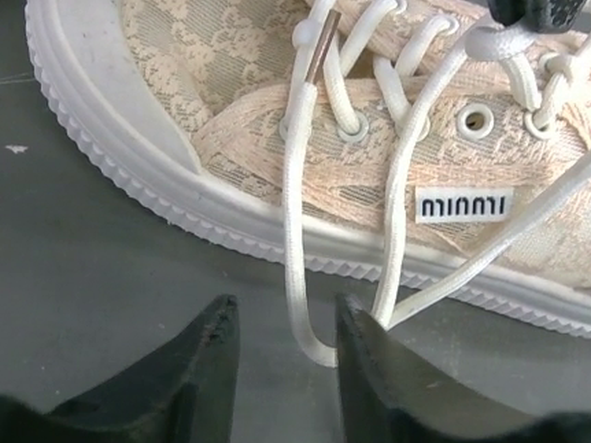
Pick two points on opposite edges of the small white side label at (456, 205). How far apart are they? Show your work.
True size ≈ 2.4 cm
Edge pixels: (416, 205), (510, 205)
Size in pixels = 510 − 416 = 94 px
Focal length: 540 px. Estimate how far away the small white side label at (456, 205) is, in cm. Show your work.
Depth = focal length × true size / size in pixels = 540 × 2.4 / 94 = 13.8 cm
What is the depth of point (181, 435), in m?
0.076
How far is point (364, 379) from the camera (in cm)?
9.5
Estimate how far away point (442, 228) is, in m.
0.146
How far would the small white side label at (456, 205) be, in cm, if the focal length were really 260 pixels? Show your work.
Depth = focal length × true size / size in pixels = 260 × 2.4 / 94 = 6.6 cm
